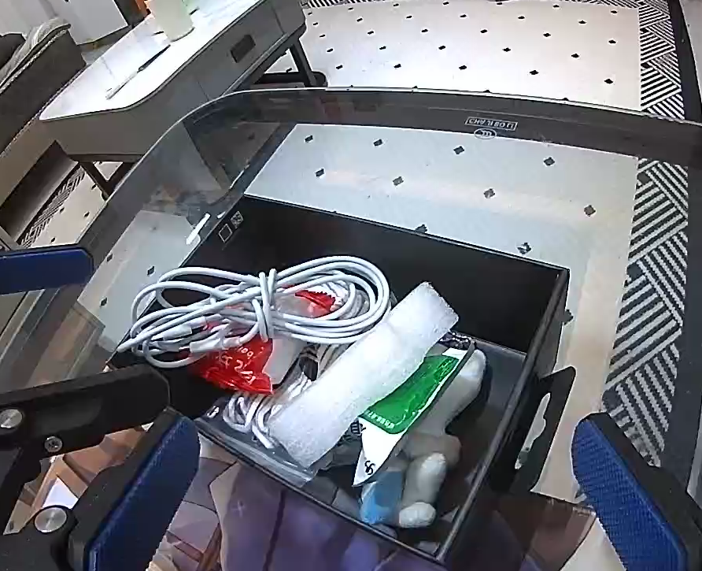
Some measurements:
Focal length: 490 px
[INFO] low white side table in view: yep
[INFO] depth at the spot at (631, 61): 101.7 cm
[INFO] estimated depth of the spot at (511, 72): 111.2 cm
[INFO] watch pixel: watch not visible
